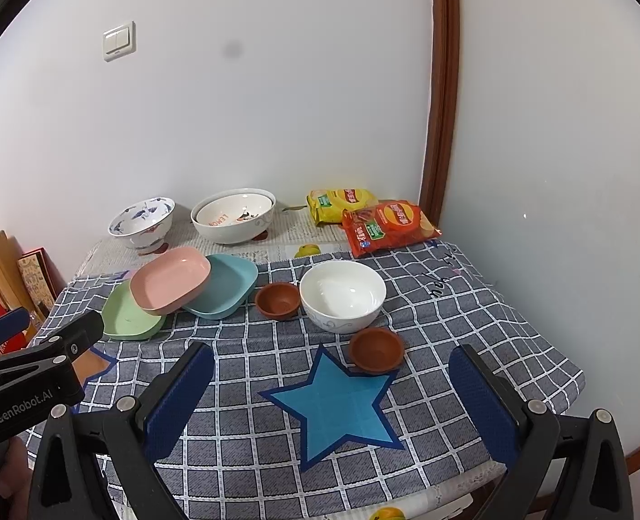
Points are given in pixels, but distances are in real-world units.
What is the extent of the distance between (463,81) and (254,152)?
1.827 feet

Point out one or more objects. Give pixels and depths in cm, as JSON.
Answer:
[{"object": "brown cup", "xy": [279, 301], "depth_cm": 43.5}, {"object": "white bowl", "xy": [343, 295], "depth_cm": 43.1}]

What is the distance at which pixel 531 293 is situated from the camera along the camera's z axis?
17.80 inches

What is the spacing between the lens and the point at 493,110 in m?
0.464

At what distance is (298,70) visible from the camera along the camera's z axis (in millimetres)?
547

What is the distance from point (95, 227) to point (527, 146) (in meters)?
1.097

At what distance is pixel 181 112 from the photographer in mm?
543

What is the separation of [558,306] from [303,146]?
0.673 metres

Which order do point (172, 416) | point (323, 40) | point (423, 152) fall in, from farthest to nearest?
point (423, 152)
point (323, 40)
point (172, 416)

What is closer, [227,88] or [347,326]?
[347,326]

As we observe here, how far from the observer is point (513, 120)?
0.417m

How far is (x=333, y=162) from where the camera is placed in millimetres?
697

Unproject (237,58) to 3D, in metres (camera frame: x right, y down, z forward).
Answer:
(-0.195, -0.462, 0.501)

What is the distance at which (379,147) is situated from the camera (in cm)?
69.3

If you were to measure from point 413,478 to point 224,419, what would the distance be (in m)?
0.226

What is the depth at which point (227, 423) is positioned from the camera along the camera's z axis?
10.94 inches

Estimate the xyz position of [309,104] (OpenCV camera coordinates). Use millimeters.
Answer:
(-29, -375, 600)
